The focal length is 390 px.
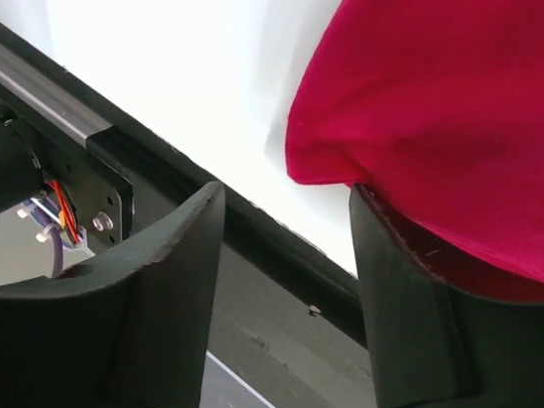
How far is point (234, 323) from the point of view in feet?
0.759

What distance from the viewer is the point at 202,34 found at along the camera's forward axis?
17.4 cm

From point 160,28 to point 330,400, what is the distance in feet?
0.715

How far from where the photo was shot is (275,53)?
0.519 ft

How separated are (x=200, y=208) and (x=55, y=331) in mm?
74

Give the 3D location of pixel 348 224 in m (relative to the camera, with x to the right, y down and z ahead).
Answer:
(0.033, 0.009, 0.168)

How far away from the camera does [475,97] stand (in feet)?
0.369

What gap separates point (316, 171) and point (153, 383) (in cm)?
9.4

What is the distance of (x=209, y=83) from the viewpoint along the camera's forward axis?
0.182m

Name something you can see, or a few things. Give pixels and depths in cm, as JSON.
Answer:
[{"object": "crimson cloth", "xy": [479, 99], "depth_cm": 11.2}]

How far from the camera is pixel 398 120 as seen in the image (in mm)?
126

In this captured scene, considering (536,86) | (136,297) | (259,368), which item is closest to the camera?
(136,297)

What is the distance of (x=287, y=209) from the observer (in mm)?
186

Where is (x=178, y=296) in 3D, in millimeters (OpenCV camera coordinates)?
(-24, 23, 95)

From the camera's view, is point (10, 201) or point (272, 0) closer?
point (272, 0)

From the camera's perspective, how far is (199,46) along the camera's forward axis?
0.582 ft

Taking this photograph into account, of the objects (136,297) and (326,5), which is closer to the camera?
(136,297)
